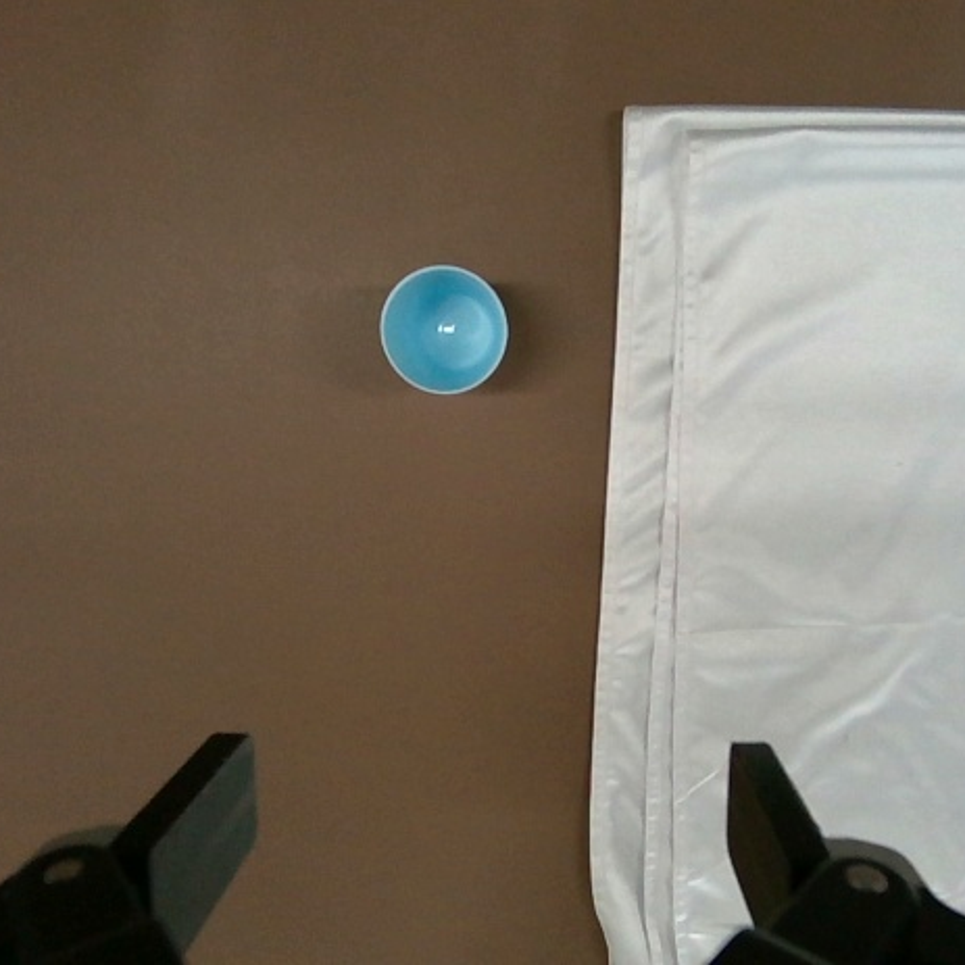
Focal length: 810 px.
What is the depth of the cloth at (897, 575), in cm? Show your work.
Physical size ≈ 54.8 cm
Opposite edges: (897, 113), (897, 847)
Size in pixels = 847 - 113 = 734 px
Distance = focal length × physical size / size in pixels = 810 × 54.8 / 734 = 60.5 cm
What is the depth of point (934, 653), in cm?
60.8
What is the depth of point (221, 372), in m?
0.572
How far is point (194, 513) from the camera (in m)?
0.586
